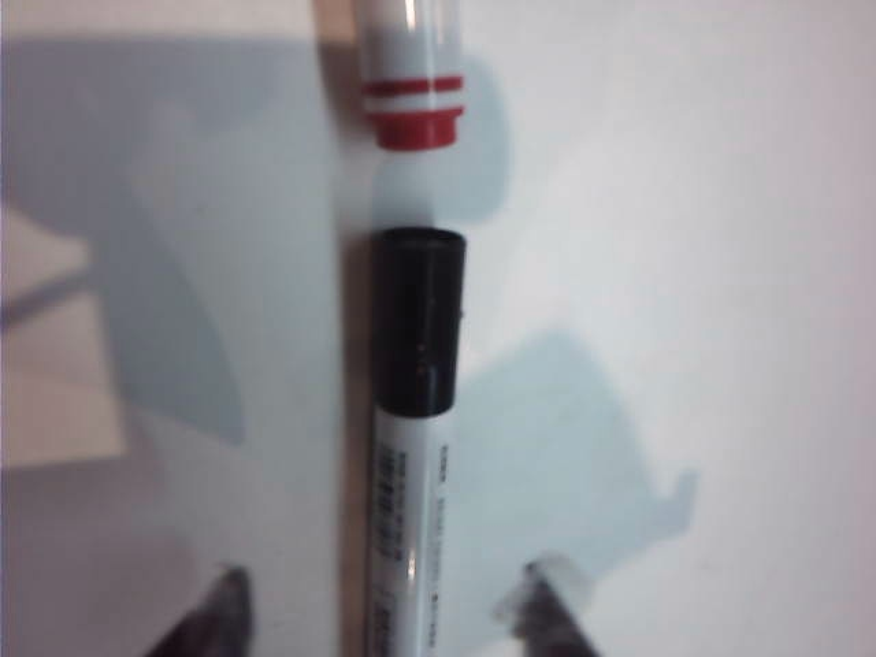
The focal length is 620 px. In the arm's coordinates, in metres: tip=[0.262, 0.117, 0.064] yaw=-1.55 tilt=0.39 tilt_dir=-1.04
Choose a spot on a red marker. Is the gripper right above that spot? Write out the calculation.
Red marker: pixel (408, 37)
Where the gripper would land: (343, 440)
Error right in the picture ≈ 0.011 m
Error up in the picture ≈ 0.076 m
Picture right, in the arm's axes = (cos(yaw), sin(yaw)) = (cos(-1.55), sin(-1.55)) = (0.021, -1.000)
Picture up, in the arm's axes = (-sin(yaw), cos(yaw)) = (1.000, 0.021)
Move = error right · picture right + error up · picture up = 0.011 · (0.021, -1.000) + 0.076 · (1.000, 0.021) = (0.076, -0.009) m
Goal = tip + move = (0.262, 0.117) + (0.076, -0.009) = (0.338, 0.108) m
Length of the move = √(0.076² + (-0.009)²) = 0.077 m
Lined up (within 0.02 m)? 0.077 ≥ 0.02, so no
